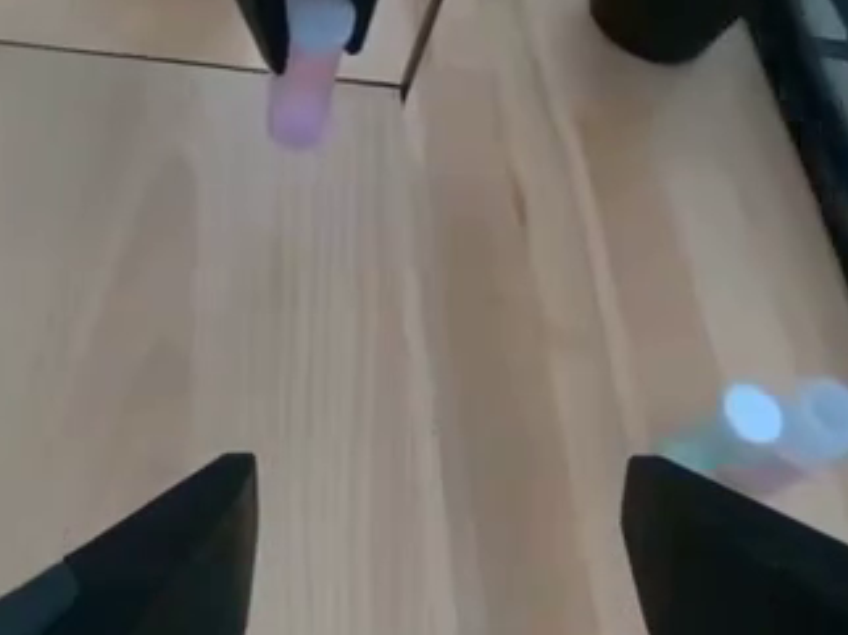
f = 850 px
Question: From the camera's viewpoint, on which side of the round whitish cap at (754, 414) is the small bottle at (319, 6) not located: right or left?
Answer: right

Question: To put a marker next to the small bottle at (319, 6) on the side farthest from the round whitish cap at (754, 414), should it go on the left or right of the small bottle at (319, 6) in the photo?
Answer: left

